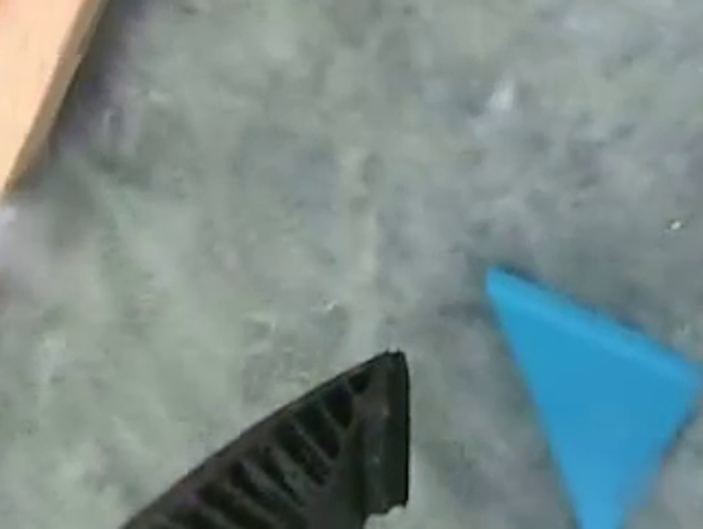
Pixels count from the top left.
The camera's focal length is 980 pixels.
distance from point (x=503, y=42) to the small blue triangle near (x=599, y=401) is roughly 5.3 cm
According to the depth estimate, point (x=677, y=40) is 13.4 cm from the camera.
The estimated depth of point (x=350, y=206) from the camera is 14.0 cm.
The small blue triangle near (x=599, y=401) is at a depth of 13.9 cm.
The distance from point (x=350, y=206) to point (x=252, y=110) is 1.9 cm.
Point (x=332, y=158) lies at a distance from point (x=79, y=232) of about 3.6 cm.
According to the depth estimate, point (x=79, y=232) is 14.1 cm from the camera.
